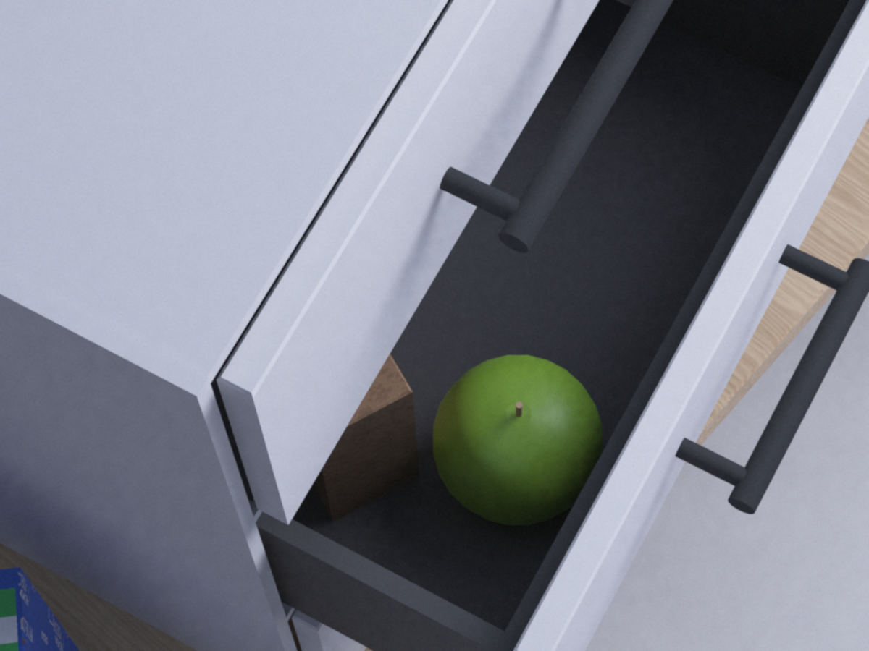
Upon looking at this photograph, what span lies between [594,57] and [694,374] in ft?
0.754

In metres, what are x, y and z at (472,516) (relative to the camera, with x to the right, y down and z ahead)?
(0.015, 0.075, 0.885)

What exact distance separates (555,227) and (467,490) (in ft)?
0.457

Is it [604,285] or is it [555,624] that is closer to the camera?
[555,624]

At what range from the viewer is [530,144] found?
945mm

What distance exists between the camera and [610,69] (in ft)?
2.392

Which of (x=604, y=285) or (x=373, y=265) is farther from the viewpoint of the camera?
(x=604, y=285)

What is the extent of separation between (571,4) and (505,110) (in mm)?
49

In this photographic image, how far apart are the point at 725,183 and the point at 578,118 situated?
0.745 ft

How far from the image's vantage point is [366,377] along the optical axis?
2.463ft

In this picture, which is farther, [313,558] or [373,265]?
[313,558]

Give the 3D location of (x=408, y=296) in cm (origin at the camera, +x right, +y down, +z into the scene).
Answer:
(-0.9, -1.0, 75.3)

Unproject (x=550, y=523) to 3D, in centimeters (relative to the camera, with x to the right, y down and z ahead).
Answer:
(4.6, 7.8, 88.4)

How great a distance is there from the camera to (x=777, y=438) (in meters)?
0.824

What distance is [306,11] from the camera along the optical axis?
66.4 centimetres

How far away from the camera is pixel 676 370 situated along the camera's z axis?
2.538 ft

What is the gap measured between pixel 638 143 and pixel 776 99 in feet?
0.206

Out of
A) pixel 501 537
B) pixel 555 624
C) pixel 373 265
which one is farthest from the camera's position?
pixel 501 537

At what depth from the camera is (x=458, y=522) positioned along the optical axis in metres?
0.884

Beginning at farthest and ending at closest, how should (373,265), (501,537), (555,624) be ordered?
1. (501,537)
2. (555,624)
3. (373,265)

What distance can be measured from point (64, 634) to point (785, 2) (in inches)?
15.43

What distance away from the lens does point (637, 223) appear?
0.931 m

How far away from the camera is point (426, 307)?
918mm
